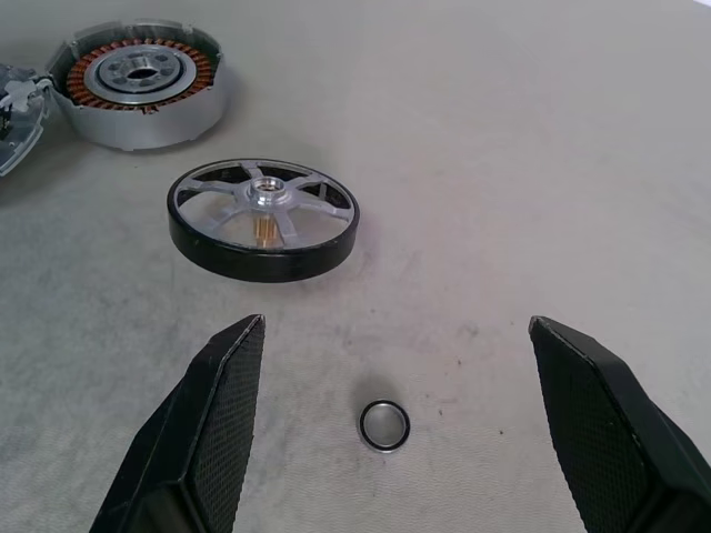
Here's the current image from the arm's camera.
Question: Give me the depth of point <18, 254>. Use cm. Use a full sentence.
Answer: The depth of point <18, 254> is 19.6 cm.

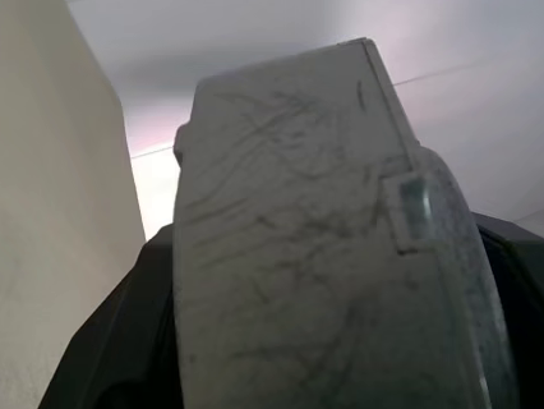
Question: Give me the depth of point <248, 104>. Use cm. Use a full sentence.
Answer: The depth of point <248, 104> is 8.1 cm.

